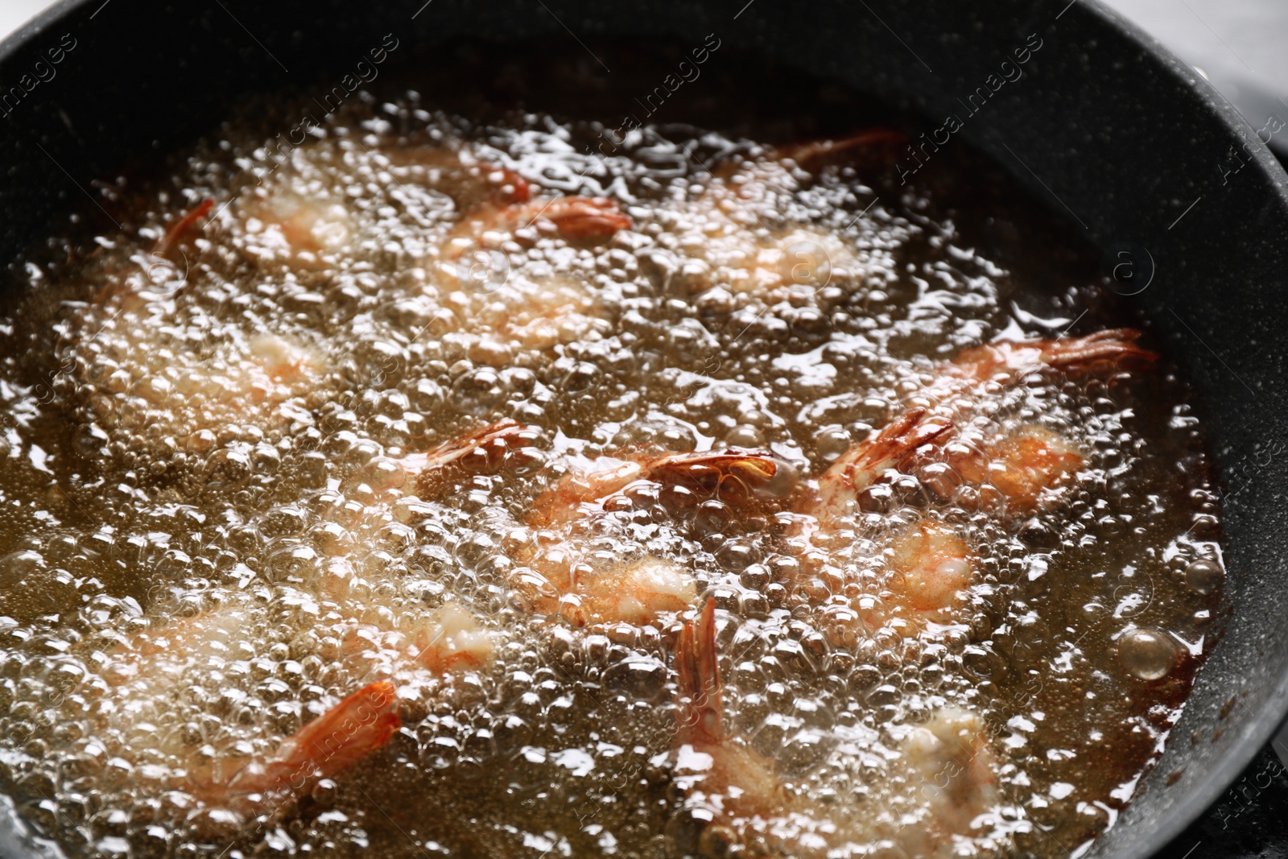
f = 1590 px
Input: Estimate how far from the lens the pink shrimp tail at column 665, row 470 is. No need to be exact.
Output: 27 cm
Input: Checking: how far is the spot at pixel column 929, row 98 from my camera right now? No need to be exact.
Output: 33 cm
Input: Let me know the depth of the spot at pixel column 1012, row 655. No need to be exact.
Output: 26 cm
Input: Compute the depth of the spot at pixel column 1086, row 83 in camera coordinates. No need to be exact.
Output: 30 cm
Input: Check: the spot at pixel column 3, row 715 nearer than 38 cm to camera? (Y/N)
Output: Y
